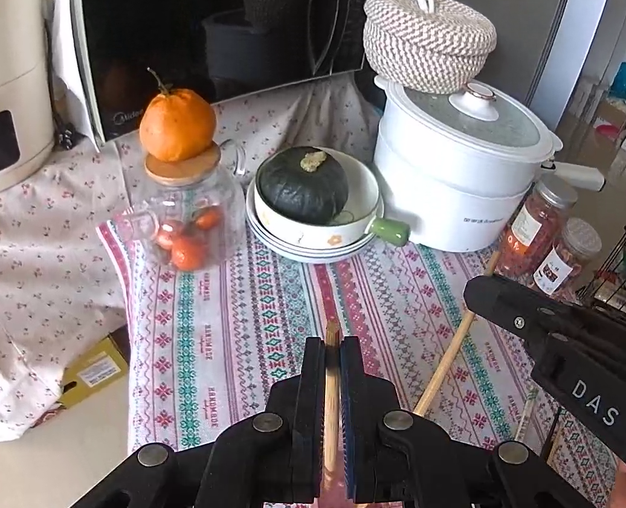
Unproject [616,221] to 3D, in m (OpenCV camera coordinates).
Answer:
(1.452, -0.155, 1.341)

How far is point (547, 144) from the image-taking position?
1.282 ft

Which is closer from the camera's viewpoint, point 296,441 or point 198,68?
point 296,441

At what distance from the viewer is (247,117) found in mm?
577

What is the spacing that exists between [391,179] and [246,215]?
0.635 ft

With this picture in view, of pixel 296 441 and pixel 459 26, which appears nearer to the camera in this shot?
pixel 296 441

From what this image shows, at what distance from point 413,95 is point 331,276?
0.251 metres

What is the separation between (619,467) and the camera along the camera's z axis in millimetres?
277

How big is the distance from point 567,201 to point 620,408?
386 millimetres

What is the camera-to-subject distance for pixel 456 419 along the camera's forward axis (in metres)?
0.340

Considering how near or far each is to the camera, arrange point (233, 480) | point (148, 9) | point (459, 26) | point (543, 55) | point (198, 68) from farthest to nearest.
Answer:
point (543, 55) → point (198, 68) → point (459, 26) → point (148, 9) → point (233, 480)

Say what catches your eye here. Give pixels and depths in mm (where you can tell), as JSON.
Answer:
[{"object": "wooden chopstick", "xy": [330, 402]}, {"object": "microwave", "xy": [224, 22], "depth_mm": 400}, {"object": "white pot", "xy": [457, 173], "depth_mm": 390}, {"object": "dark squash", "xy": [306, 191], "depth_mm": 405}, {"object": "patterned tablecloth", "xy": [248, 324], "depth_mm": 396}]

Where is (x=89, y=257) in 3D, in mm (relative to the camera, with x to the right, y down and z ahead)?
(-360, 6, 520)

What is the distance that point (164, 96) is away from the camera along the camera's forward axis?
0.329 meters

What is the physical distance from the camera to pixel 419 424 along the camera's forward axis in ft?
0.243

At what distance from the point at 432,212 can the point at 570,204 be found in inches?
7.20

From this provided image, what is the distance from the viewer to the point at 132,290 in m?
0.448

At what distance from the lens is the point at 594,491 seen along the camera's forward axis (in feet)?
0.865
